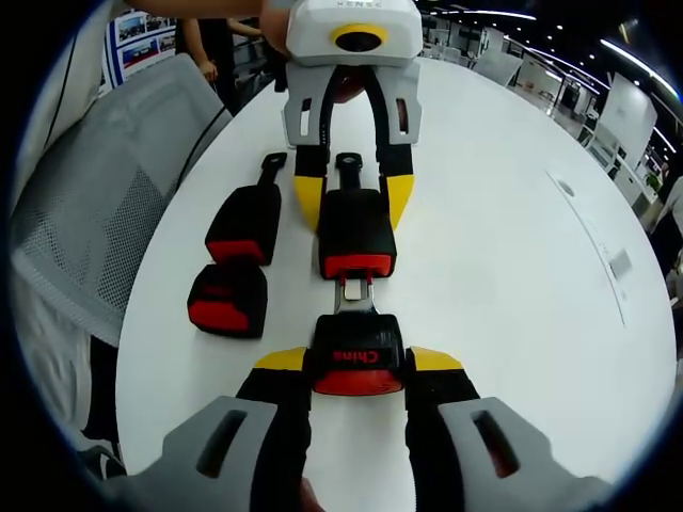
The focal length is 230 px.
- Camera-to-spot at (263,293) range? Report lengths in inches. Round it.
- about 5 inches
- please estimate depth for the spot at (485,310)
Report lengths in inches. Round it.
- about 6 inches
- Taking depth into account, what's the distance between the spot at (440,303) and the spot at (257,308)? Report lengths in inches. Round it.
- about 5 inches
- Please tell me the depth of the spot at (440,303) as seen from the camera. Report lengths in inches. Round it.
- about 6 inches
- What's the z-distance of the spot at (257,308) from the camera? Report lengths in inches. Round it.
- about 5 inches
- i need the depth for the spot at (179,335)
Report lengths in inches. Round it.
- about 5 inches
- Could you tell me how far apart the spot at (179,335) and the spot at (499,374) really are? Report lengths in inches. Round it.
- about 10 inches
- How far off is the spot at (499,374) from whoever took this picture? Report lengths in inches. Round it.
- about 5 inches
